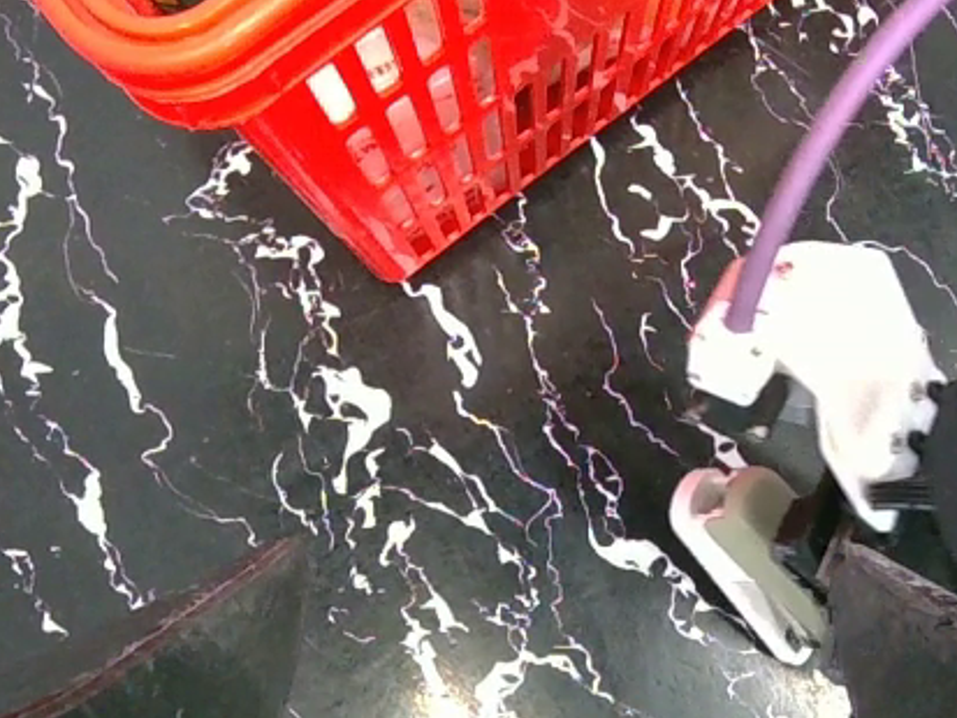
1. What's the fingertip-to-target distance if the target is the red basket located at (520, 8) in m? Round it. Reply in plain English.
The red basket is 0.19 m away.
